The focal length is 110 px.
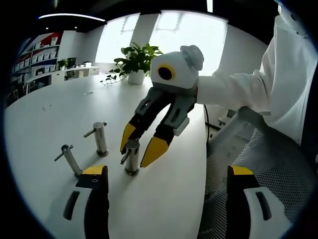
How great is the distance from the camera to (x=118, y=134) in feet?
0.794

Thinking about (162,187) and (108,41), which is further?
(108,41)

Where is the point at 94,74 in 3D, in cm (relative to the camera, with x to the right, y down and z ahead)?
(-210.8, -141.2, 240.0)

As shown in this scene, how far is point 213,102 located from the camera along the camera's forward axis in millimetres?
217

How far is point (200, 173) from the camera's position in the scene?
196 mm

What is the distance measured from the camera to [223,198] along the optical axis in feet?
0.457

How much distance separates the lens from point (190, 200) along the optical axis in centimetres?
13.8

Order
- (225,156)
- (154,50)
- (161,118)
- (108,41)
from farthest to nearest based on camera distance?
(108,41) > (154,50) > (161,118) > (225,156)

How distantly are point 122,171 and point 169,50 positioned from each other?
8.685 ft

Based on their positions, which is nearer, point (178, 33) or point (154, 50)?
point (154, 50)

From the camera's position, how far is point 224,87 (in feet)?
0.645

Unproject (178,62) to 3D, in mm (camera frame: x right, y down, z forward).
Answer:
(18, -83, 130)

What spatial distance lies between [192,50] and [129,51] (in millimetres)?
752

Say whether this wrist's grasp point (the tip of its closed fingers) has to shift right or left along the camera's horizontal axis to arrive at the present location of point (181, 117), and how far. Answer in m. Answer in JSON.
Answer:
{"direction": "right", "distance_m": 0.020}

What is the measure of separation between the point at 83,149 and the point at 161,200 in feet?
0.590

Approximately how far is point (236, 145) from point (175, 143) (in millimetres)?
162

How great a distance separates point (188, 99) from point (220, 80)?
0.102 m

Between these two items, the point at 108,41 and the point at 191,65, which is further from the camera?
the point at 108,41

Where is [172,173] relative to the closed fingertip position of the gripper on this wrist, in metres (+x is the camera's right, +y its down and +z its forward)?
(0.010, 0.040, 0.067)

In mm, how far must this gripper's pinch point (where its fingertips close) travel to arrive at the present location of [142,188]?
68

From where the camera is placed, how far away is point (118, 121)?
0.947ft

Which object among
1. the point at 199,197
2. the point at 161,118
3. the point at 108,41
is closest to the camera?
the point at 199,197

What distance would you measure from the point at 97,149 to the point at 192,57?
23.8 centimetres

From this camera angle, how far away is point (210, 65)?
195.6 cm

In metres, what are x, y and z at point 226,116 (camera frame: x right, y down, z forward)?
(1.209, -0.110, 1.860)

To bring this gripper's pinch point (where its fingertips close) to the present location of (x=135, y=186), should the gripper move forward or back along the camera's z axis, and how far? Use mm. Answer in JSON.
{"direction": "forward", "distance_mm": 26}

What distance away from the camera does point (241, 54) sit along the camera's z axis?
1547 mm
